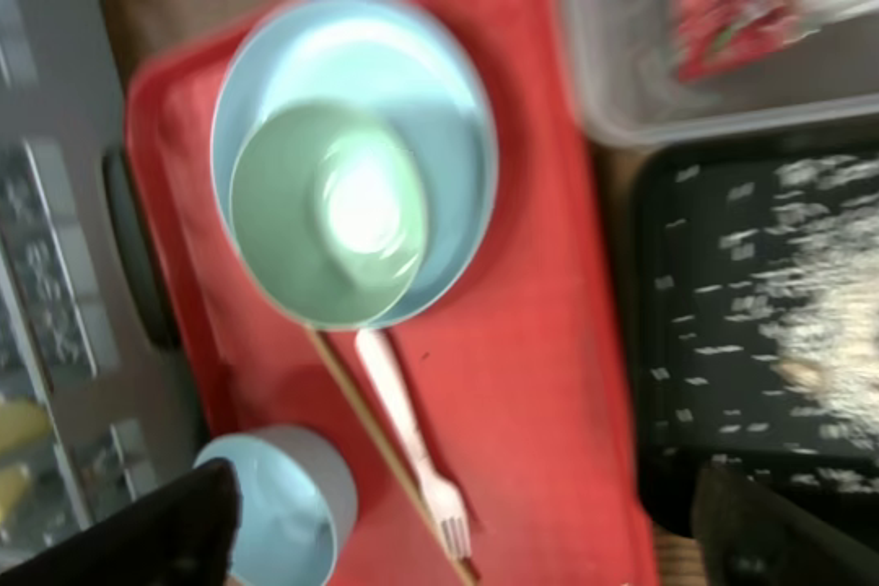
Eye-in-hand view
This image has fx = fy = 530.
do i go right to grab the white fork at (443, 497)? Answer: No.
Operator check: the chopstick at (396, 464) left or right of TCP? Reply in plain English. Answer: The chopstick at (396, 464) lies to the gripper's left.
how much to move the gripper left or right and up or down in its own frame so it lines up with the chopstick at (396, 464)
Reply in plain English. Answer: To line the gripper up with the chopstick at (396, 464) in its own frame, it should move 4.7 centimetres left and 17.6 centimetres down.
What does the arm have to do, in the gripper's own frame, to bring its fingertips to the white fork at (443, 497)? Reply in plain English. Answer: In the end effector's own frame, reaching the white fork at (443, 497) takes a move of 1.5 centimetres left, 19.0 centimetres down and 18.2 centimetres forward.
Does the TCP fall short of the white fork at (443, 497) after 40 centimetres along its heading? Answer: No.
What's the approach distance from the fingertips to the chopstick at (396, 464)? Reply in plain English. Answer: The gripper's remaining advance to be level with the chopstick at (396, 464) is 19.6 centimetres.
